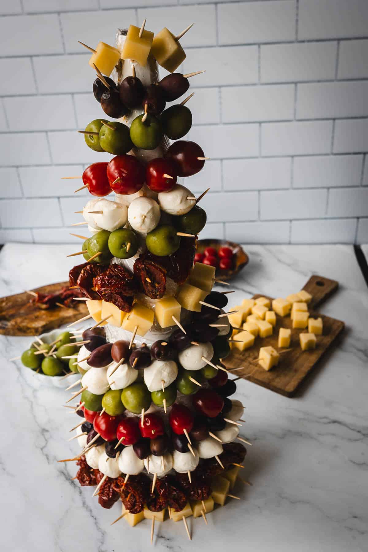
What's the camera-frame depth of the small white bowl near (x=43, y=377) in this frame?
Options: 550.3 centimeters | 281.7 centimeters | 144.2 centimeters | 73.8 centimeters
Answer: 73.8 centimeters
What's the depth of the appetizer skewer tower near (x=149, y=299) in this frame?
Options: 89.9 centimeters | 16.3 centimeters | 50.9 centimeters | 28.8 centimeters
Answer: 50.9 centimeters
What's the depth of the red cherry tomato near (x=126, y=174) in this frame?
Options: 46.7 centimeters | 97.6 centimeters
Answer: 46.7 centimeters
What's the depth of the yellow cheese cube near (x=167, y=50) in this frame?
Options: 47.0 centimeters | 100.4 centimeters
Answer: 47.0 centimeters
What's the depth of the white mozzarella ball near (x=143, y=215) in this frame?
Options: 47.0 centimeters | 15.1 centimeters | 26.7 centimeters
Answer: 47.0 centimeters
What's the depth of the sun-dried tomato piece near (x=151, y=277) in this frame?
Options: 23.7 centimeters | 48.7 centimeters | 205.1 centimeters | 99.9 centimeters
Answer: 48.7 centimeters
